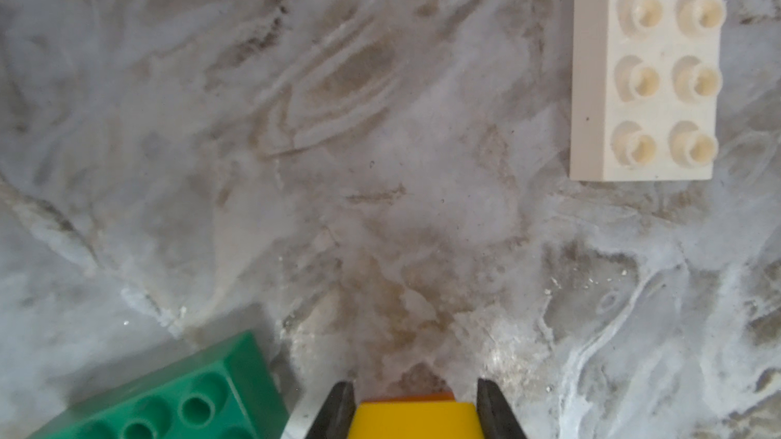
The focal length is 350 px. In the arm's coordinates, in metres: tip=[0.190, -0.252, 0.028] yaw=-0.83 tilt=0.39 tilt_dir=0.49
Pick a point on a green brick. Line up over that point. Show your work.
Green brick: pixel (182, 430)
Where the gripper would land: (417, 400)
Error right in the picture ≈ -0.063 m
Error up in the picture ≈ -0.007 m
Picture right, in the arm's axes = (cos(yaw), sin(yaw)) = (cos(-0.83), sin(-0.83)) = (0.675, -0.738)
Picture up, in the arm's axes = (-sin(yaw), cos(yaw)) = (0.738, 0.675)
Move = error right · picture right + error up · picture up = -0.063 · (0.675, -0.738) + (-0.007) · (0.738, 0.675) = (-0.048, 0.042) m
New position = tip + move = (0.190, -0.252) + (-0.048, 0.042) = (0.142, -0.210) m
Length of the move = √((-0.048)² + 0.042²) = 0.064 m
Lined up before moving (within 0.02 m)? 0.064 ≥ 0.02, so no
